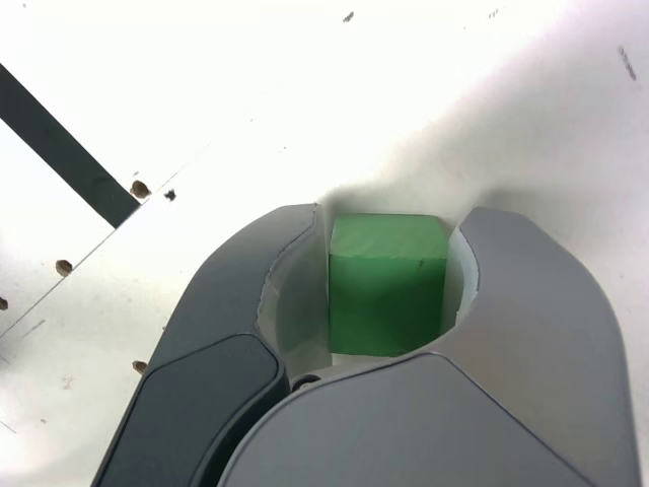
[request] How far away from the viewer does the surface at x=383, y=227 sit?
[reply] It's 14.0 centimetres away.
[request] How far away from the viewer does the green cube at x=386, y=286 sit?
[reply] It's 12.2 centimetres away.
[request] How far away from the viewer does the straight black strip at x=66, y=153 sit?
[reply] It's 17.2 centimetres away.
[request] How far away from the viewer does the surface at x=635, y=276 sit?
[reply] It's 16.2 centimetres away.
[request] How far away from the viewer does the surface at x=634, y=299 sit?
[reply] It's 16.6 centimetres away.
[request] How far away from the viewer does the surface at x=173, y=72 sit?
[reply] It's 15.2 centimetres away.
